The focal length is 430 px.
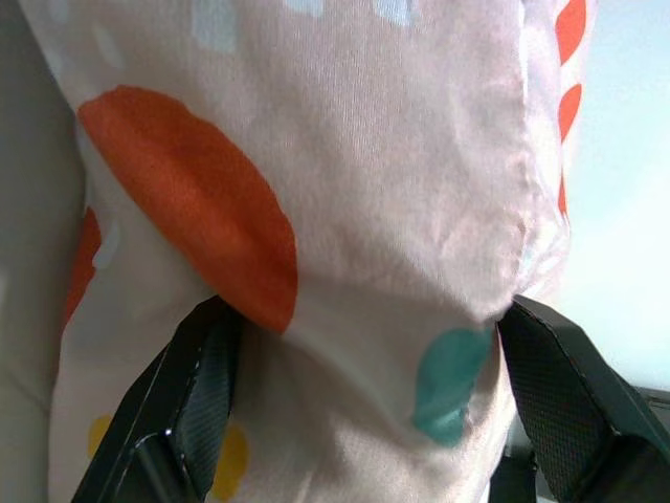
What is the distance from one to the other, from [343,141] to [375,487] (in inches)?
2.83

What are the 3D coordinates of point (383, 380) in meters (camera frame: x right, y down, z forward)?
(0.010, 0.027, 0.085)

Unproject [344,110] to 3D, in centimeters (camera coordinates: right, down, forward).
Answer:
(0.2, -2.3, 7.1)

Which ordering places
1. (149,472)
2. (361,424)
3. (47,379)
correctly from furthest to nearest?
1. (47,379)
2. (361,424)
3. (149,472)

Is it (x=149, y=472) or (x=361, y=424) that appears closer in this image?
(x=149, y=472)

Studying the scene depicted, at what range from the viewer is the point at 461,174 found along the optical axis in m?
0.078

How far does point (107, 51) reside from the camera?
72 mm

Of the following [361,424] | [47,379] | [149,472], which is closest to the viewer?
[149,472]

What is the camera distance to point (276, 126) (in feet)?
0.233

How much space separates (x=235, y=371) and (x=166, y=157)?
0.047 metres

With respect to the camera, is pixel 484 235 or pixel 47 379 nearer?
pixel 484 235

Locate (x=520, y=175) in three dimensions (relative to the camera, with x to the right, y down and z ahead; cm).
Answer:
(3.6, -1.4, 8.2)

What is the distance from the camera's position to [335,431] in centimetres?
8.7

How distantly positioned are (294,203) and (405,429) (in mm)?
53

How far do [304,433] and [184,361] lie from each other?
1.23 inches

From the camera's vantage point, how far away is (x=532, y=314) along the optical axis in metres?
0.084

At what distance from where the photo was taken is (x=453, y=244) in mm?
78

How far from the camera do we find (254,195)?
2.92 inches

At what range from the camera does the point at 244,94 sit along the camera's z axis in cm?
6.9

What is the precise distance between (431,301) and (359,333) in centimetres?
1.5

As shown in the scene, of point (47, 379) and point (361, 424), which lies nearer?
point (361, 424)

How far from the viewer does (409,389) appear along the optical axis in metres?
0.086

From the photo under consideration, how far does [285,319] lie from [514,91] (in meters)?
0.061
